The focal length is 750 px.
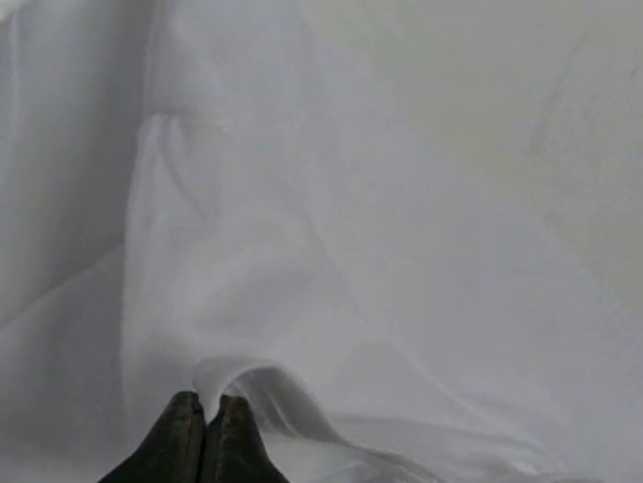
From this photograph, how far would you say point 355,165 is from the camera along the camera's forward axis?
0.26m

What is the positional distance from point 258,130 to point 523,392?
0.523 feet

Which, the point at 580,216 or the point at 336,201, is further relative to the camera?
the point at 580,216

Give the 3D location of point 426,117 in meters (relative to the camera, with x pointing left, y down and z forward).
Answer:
(-0.036, -0.043, 0.277)

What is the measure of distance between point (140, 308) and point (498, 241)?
0.489 feet

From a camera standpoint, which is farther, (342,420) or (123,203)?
(342,420)

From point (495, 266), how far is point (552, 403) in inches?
2.75

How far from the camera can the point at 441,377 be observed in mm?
289

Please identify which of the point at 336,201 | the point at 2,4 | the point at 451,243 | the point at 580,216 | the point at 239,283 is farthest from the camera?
the point at 580,216

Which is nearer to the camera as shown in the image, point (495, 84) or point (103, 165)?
point (103, 165)

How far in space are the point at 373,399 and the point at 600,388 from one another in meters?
0.12

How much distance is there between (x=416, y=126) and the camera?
0.901 feet

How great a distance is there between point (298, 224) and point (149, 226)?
0.05 m

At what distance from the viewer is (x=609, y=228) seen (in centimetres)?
33.4

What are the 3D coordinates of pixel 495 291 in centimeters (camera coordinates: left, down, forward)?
(-6.7, 2.0, 30.1)

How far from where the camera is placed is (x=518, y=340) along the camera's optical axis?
31.0 centimetres

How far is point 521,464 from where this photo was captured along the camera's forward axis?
0.31m

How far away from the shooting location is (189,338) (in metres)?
0.22

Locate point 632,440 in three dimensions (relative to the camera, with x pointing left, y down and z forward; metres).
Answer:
(-0.143, 0.092, 0.353)

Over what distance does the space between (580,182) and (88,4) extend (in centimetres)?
20.8

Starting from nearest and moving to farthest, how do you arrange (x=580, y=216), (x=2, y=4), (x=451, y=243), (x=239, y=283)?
(x=2, y=4) → (x=239, y=283) → (x=451, y=243) → (x=580, y=216)

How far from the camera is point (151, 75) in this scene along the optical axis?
0.714 feet

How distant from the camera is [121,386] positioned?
213 mm
